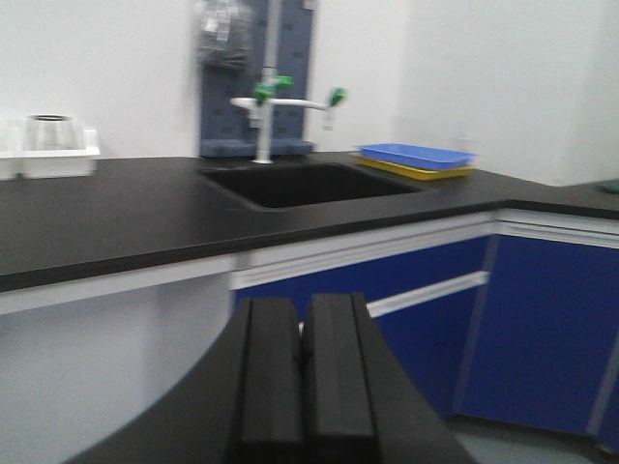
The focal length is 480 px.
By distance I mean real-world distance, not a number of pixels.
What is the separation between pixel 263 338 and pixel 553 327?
1466 millimetres

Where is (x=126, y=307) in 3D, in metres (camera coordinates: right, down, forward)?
(-0.373, 0.210, 1.037)

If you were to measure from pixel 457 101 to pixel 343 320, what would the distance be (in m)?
1.706

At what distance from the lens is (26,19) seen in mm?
1172

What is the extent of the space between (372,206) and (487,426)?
36.10 inches

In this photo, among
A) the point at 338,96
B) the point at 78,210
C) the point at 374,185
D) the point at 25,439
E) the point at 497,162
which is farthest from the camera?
the point at 497,162

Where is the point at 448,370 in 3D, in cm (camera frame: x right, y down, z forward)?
(42.6, 45.6, 136.8)

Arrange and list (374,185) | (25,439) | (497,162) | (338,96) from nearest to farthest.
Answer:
(25,439) → (338,96) → (374,185) → (497,162)

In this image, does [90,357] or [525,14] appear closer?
[90,357]

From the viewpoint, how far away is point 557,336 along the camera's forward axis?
1.350 metres

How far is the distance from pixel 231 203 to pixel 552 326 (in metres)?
0.975

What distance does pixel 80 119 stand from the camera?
1.304m

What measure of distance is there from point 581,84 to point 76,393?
1.507 metres

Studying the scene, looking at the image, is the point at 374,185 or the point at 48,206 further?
the point at 374,185

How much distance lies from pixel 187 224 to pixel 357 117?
44.61 inches

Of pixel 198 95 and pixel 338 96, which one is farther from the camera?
pixel 198 95

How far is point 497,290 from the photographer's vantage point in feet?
4.377

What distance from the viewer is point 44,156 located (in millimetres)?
1070

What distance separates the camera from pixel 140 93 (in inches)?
54.00

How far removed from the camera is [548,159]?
4.708 feet

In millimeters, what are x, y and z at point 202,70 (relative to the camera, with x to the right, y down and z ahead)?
(-284, -418, 1416)

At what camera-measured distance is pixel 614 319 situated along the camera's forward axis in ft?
4.321

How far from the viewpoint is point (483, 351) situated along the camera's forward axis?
1.391 m
